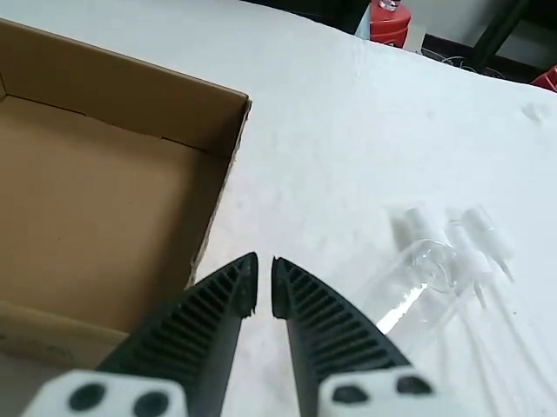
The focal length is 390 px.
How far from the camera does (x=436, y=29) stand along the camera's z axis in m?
2.059

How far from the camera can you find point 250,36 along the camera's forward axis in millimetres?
371

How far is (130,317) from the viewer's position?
0.189 meters

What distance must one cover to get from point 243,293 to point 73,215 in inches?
5.36

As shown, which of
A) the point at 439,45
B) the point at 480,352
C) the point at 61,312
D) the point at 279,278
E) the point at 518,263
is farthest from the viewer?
the point at 439,45

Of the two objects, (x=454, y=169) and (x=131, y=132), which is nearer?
(x=131, y=132)

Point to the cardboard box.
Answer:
(222, 91)

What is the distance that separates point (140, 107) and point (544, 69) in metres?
2.450

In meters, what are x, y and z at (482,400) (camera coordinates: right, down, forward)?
(0.103, 0.100, 0.206)

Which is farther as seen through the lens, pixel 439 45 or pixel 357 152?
pixel 439 45

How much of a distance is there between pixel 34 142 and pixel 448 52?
2301 mm

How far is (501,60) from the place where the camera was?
204.9cm

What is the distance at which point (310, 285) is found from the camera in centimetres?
12.1

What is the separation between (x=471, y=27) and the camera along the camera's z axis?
2.024 m

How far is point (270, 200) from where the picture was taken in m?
0.255

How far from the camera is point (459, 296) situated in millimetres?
239

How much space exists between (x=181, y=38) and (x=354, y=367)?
1.086 ft

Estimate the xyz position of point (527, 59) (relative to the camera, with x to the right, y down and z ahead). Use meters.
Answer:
(1.277, -0.790, 2.076)
